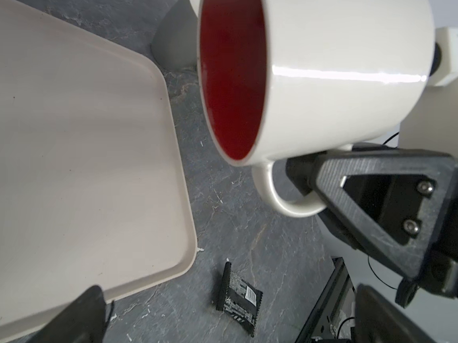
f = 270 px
<question>If the white mug is ranked as more distant from the camera than the handle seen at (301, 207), is that ranking correct or wrong?</question>
<answer>Wrong.</answer>
<question>Where would you grab the beige plastic tray seen at (20, 197), its left or right side, to pull it out toward the nearest side edge of the image?</question>
<answer>Left.</answer>
<question>To centre the beige plastic tray seen at (20, 197) in the next shot, should the wrist yaw left or right?</question>
<answer>Left.</answer>
<question>If the white mug were pushed to the right in the image, would it end up nearer the photo's centre?</question>
<answer>No.</answer>
